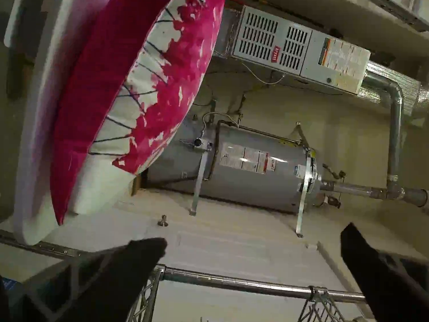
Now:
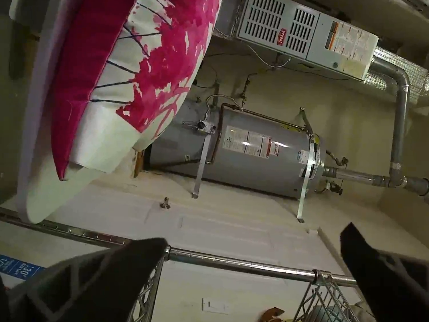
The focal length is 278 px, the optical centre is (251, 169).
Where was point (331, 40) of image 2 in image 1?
[324, 56]
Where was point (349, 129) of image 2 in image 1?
[344, 143]
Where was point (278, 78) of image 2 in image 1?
[273, 95]
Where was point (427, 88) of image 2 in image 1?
[420, 100]
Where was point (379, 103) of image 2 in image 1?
[374, 115]
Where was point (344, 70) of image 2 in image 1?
[338, 85]
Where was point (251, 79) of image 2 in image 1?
[247, 95]
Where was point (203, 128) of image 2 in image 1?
[200, 145]
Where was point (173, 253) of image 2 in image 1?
[169, 273]
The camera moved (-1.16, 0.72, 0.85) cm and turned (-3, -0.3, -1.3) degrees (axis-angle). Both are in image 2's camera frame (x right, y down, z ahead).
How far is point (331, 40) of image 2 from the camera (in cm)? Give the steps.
Same point in image 1: (324, 56)
Lens distortion: small
Corrected for the turn = (324, 56) rotated by (3, 0.3, 1.3) degrees = (330, 40)
Shift in x = 330 − 331 = -1 px, too small to triangulate
Depth by eye ≈ 189.9 cm
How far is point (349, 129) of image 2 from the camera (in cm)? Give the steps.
Same point in image 1: (344, 143)
Lens distortion: small
Corrected for the turn = (344, 143) rotated by (3, 0.3, 1.3) degrees = (347, 130)
Shift in x = 347 − 349 = -2 px, too small to triangulate
Depth by eye ≈ 281.4 cm
